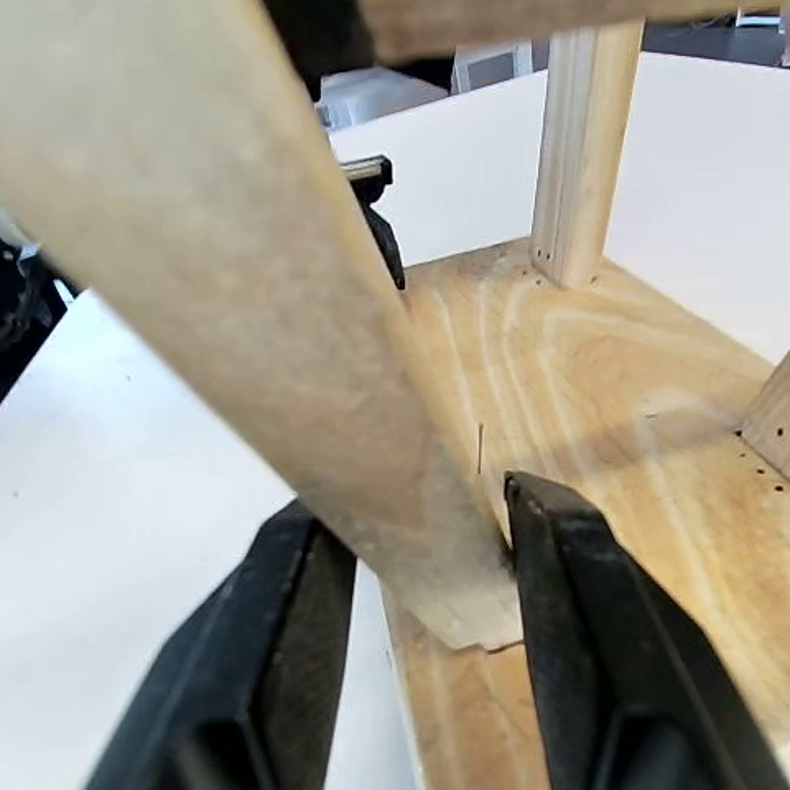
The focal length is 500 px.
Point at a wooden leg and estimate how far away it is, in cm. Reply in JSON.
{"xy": [591, 61], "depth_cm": 18.7}
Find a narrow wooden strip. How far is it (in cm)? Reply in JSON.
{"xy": [148, 135], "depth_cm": 4.4}
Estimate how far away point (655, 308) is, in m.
0.22
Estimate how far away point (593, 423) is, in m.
0.16
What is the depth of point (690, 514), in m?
0.13
